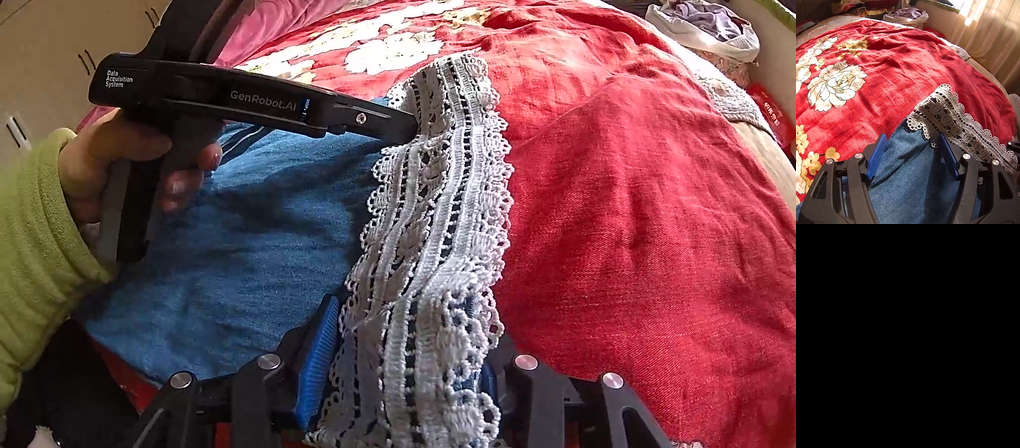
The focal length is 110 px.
Question: Need the closer of the point at x=942, y=27 and the red floral bedspread near x=895, y=68 to the camera.
1. the red floral bedspread near x=895, y=68
2. the point at x=942, y=27
Answer: 1.

Question: Need the closer of the point at x=950, y=83 and the point at x=971, y=75 to the camera.
1. the point at x=950, y=83
2. the point at x=971, y=75
Answer: 1.

Question: Need the closer of the point at x=903, y=125 and the point at x=963, y=32 to the camera.
1. the point at x=903, y=125
2. the point at x=963, y=32
Answer: 1.

Question: Need the closer of the point at x=889, y=84 and the point at x=897, y=33 to the camera.
1. the point at x=889, y=84
2. the point at x=897, y=33
Answer: 1.

Question: Quick check: how far is the red floral bedspread near x=895, y=68 from the point at x=889, y=84?
1. 17 mm
2. 36 mm
Answer: 2.

